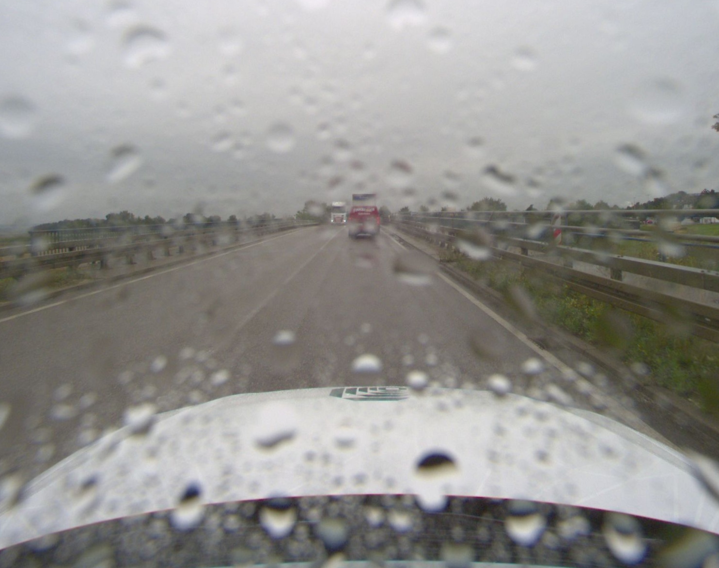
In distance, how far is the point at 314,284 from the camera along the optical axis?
10.2 meters

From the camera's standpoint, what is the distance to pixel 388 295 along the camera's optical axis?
8.53 m

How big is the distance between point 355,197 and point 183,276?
3850 cm

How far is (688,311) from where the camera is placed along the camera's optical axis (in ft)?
14.5

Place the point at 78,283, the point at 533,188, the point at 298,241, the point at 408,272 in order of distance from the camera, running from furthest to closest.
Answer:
the point at 298,241
the point at 533,188
the point at 408,272
the point at 78,283

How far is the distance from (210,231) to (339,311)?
17.9 meters

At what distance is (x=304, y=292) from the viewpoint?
9004 millimetres

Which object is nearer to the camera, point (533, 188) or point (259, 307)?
point (259, 307)

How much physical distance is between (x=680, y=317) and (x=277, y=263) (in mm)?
11364

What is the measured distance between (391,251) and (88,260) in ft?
33.5

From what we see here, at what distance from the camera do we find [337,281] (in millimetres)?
10367

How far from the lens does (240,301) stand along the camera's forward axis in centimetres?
821

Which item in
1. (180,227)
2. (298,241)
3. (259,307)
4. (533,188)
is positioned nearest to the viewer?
(259,307)

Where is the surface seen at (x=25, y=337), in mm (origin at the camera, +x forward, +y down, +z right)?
(6012, 629, -4140)

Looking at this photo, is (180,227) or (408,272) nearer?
(408,272)

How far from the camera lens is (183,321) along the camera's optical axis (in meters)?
6.81

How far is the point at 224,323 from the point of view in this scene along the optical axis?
663 cm

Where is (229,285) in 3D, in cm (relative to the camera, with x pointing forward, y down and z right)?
(1000, -1, -273)

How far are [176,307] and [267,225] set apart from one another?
85.3ft

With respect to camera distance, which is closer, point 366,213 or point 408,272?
point 408,272

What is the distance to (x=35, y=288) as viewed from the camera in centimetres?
935

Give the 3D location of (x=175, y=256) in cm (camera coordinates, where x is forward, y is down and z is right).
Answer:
(1588, -94, -621)

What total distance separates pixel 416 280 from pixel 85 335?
644 centimetres
